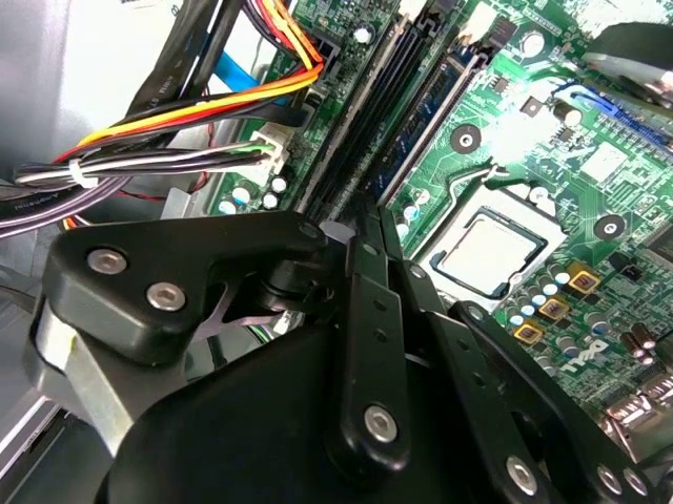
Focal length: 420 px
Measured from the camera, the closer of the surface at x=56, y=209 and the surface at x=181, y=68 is the surface at x=181, y=68.
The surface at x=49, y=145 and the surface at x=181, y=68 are 13.8 cm apart.
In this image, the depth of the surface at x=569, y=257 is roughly 18.5 cm.
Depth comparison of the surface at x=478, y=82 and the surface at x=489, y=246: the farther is the surface at x=489, y=246.
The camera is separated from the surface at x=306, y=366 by 8.0 cm.
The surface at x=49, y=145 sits 20.5 cm from the camera.
